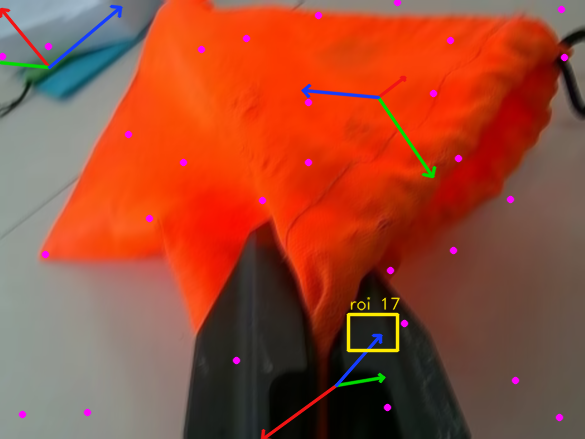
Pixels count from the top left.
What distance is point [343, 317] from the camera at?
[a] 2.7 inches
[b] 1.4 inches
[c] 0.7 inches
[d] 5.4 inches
a

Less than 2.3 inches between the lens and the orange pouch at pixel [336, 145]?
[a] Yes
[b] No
b

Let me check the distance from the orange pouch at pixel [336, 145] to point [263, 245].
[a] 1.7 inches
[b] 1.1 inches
b

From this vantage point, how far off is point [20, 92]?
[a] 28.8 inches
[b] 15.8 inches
b

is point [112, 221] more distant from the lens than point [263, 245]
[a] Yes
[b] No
a

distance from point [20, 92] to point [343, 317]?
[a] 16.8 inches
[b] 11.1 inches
a

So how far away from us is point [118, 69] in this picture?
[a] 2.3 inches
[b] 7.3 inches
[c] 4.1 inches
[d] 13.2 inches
d

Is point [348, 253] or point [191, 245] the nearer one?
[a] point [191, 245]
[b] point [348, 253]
b

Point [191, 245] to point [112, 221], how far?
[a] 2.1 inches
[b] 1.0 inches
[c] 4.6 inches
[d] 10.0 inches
a

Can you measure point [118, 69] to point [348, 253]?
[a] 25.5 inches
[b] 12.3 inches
b

